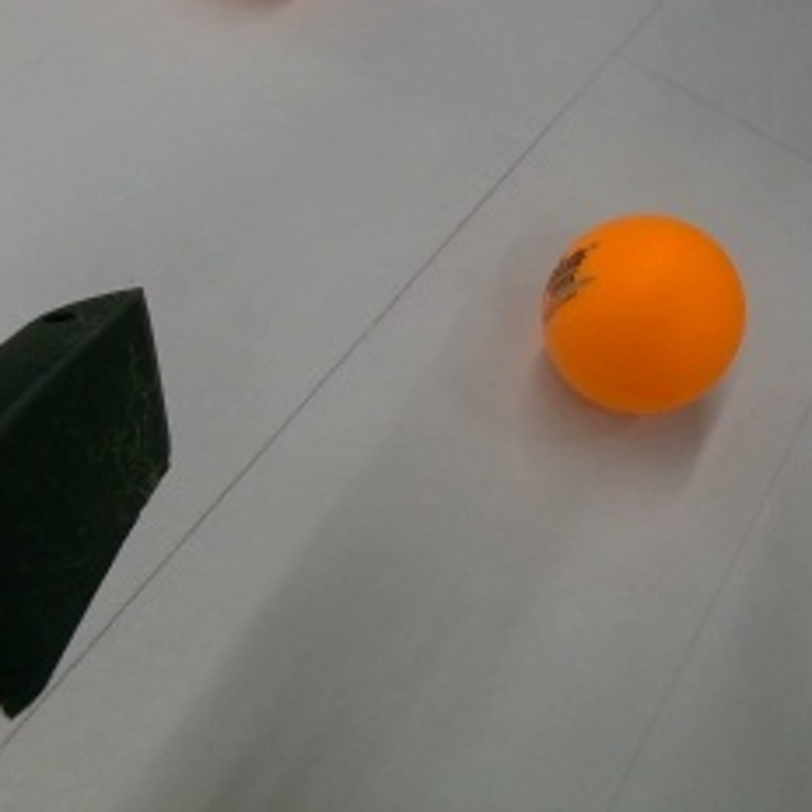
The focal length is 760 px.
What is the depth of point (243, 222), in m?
0.180
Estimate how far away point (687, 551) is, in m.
0.155
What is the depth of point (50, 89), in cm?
19.2
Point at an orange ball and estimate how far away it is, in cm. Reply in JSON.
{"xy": [645, 295], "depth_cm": 13.8}
